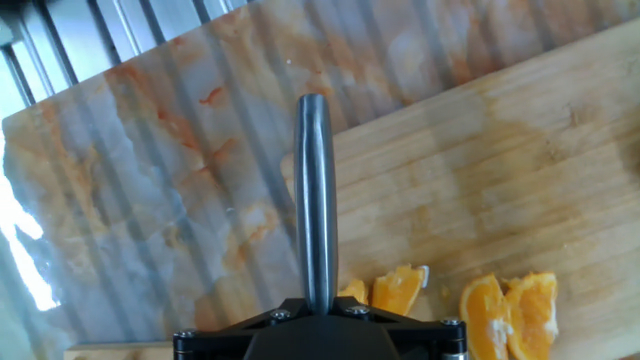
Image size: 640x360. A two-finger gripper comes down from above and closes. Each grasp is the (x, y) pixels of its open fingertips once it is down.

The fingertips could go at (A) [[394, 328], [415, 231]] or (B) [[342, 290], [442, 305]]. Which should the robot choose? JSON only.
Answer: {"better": "A", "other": "blocked"}

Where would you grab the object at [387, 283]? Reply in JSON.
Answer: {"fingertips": [[389, 328], [410, 229]]}

